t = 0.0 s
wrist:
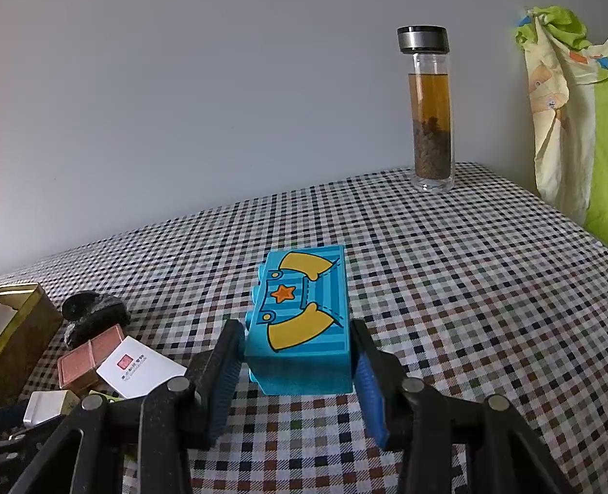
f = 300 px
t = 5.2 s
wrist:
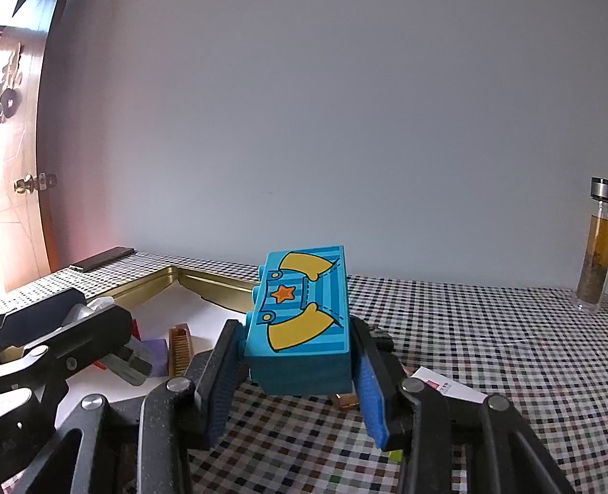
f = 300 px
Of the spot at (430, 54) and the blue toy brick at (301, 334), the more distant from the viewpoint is the spot at (430, 54).
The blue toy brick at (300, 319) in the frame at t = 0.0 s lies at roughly 11 cm from the camera.
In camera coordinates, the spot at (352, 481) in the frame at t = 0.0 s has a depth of 11 cm.
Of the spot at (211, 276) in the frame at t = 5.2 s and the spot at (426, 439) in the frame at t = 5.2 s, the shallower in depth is the spot at (426, 439) in the frame at t = 5.2 s.
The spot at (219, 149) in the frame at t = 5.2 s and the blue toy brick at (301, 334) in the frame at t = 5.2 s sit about 51 cm from each other.
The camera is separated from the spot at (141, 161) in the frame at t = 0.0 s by 38 cm.
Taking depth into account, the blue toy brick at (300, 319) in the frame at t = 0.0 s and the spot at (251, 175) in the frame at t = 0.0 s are 34 cm apart.
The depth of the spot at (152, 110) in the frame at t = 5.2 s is 56 cm.
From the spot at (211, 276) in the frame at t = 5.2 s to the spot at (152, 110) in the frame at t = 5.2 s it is 46 cm.
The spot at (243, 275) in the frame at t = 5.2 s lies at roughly 50 cm from the camera.
